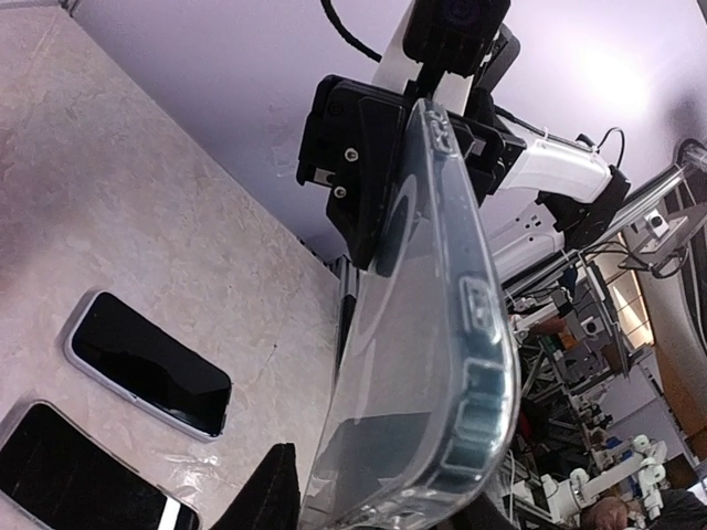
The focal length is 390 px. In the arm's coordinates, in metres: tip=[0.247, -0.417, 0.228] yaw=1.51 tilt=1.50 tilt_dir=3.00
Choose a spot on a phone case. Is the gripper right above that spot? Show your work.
Phone case: at (74, 359)
Spot straight below the gripper: below the image
Error right in the image ≈ -0.075 m
Error up in the image ≈ 0.105 m
Image right, in the arm's axes = (cos(yaw), sin(yaw)) = (cos(1.51), sin(1.51)) = (0.061, 0.998)
Image up, in the arm's axes = (-sin(yaw), cos(yaw)) = (-0.998, 0.061)
Move = error right * image right + error up * image up = -0.075 * (0.061, 0.998) + 0.105 * (-0.998, 0.061) = (-0.109, -0.068) m
Goal = tip + move = (0.247, -0.417) + (-0.109, -0.068) = (0.138, -0.485) m
Distance to move = sqrt((-0.109)^2 + (-0.068)^2) = 0.128 m
Lined up (within 0.02 m)? 0.128 >= 0.02, so no
